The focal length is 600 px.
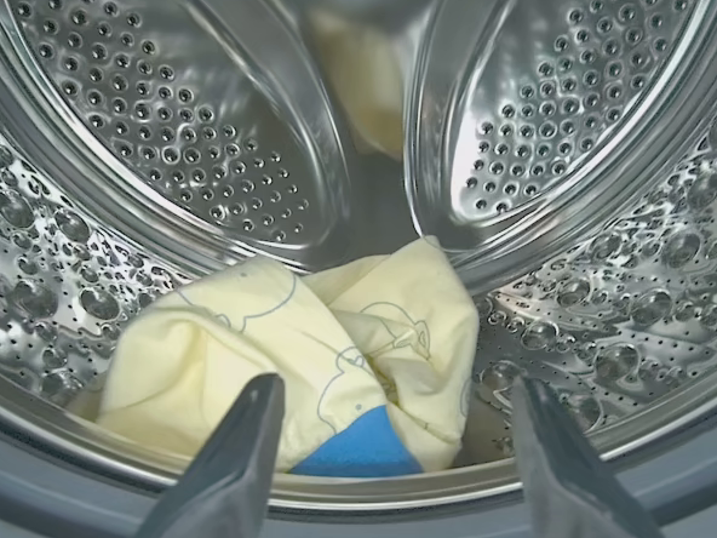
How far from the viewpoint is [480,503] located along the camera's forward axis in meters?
0.218

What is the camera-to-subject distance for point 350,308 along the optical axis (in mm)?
353

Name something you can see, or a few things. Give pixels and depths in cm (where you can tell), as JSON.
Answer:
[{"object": "pale yellow clothes", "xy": [302, 352], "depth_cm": 29.1}, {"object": "steel drum", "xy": [711, 189]}]

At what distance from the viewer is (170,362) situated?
281 mm

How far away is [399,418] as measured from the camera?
10.85 inches

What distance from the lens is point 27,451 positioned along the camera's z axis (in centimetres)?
20.7

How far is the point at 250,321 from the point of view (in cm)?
29.7
